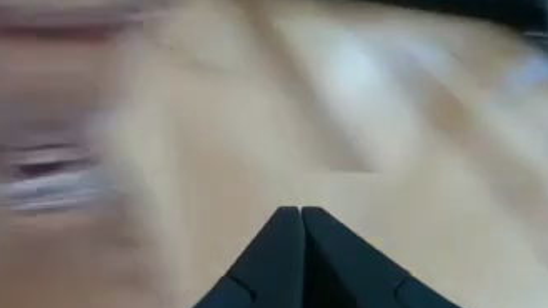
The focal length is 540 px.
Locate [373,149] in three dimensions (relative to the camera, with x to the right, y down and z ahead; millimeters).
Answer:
(45, -2, 246)

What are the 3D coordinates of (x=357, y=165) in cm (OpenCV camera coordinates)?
(3.5, 0.5, 23.2)

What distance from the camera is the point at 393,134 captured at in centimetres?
26.1

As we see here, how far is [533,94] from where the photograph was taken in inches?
13.25

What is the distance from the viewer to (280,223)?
0.098 m

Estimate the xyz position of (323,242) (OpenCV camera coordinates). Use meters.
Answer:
(0.008, 0.014, 0.089)

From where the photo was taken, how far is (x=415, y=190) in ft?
0.739

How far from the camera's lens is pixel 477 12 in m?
0.455

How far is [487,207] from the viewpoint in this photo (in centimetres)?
22.7

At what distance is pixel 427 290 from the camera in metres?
0.072

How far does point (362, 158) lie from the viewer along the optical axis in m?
0.238

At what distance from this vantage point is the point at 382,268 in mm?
78
